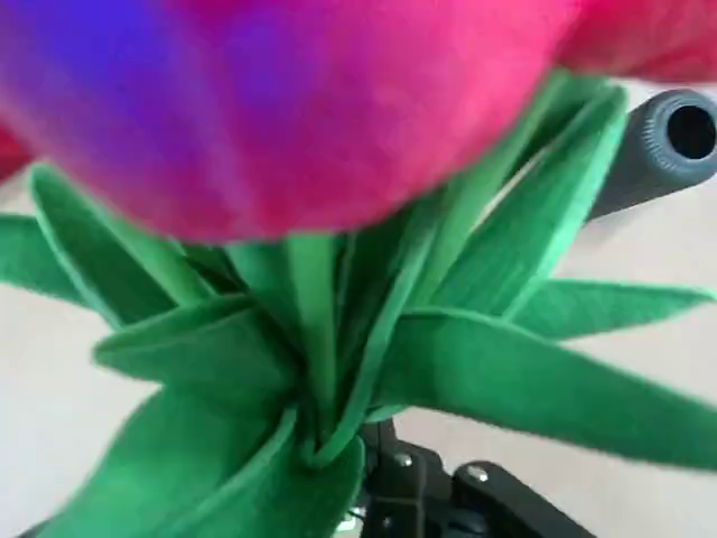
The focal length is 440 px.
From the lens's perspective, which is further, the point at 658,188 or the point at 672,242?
the point at 672,242

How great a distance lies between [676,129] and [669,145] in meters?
0.042

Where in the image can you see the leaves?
(224, 370)

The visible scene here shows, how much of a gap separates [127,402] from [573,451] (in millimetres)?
571

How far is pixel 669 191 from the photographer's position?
1.340 ft

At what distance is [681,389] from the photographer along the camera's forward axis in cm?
58.4

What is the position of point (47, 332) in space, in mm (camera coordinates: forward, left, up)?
(523, 383, -72)

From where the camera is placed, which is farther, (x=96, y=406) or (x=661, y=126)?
(x=96, y=406)

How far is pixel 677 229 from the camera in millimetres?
601

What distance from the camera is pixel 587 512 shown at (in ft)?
1.835

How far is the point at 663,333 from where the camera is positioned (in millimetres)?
588

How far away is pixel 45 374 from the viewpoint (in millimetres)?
519

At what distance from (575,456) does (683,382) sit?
18.4 centimetres

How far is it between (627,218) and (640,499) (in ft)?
1.235

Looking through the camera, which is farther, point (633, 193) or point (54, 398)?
point (54, 398)

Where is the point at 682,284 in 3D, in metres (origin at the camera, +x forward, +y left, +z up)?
(0.595, -0.444, -0.014)

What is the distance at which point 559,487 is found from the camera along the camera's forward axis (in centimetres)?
56.0

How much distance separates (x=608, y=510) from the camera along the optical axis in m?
0.562

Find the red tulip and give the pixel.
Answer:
(291, 111)
